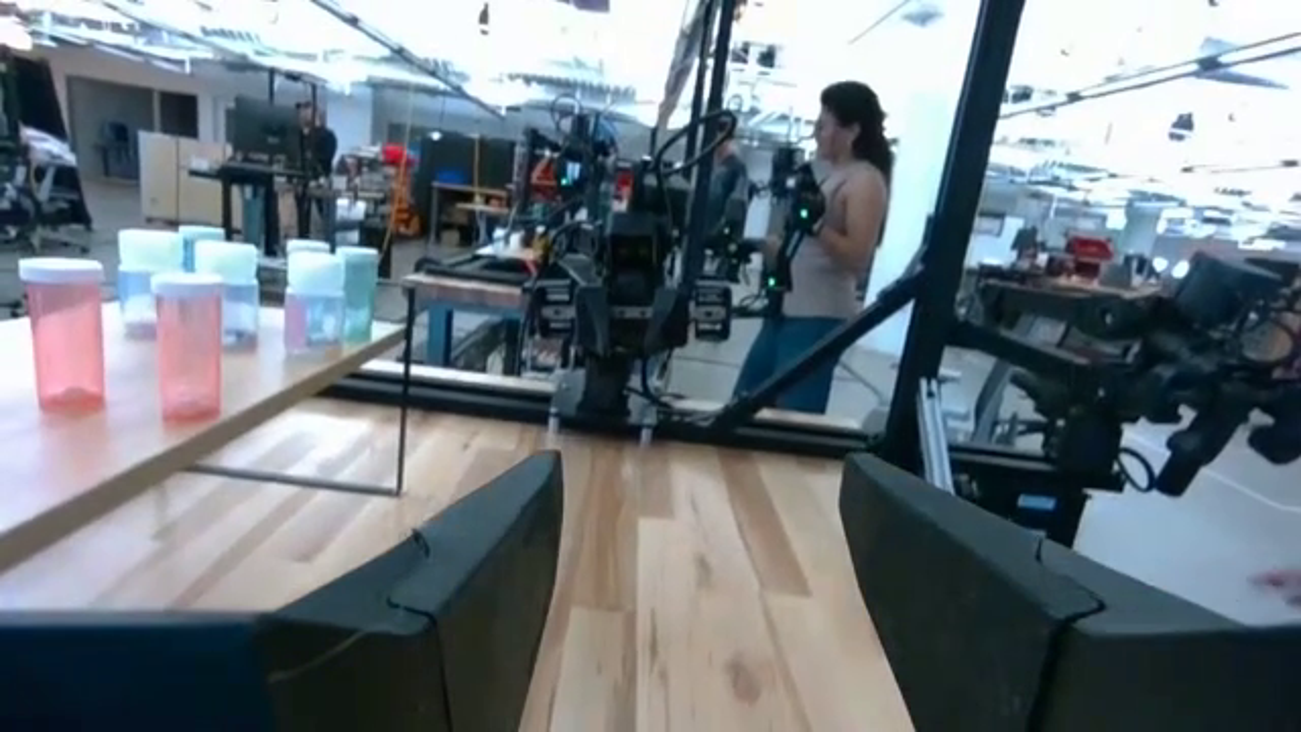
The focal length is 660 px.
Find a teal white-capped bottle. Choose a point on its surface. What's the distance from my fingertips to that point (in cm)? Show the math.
Where the fingertips would meet: at (716, 487), depth: about 11.0 cm
Teal white-capped bottle: at (358, 257), depth: about 43.5 cm
Ahead = object depth - fingertip depth = 43.5 - 11.0 = 32.5 cm
Right of the fingertips: about -20.6 cm
Down from the fingertips: about -9.5 cm
Total distance = sqrt(ahead^2 + right^2 + down^2) = sqrt(32.5^2 + (-20.6)^2 + (-9.5)^2) = 39.6 cm
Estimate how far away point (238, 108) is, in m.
4.294
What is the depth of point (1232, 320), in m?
0.710
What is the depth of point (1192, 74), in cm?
374.1
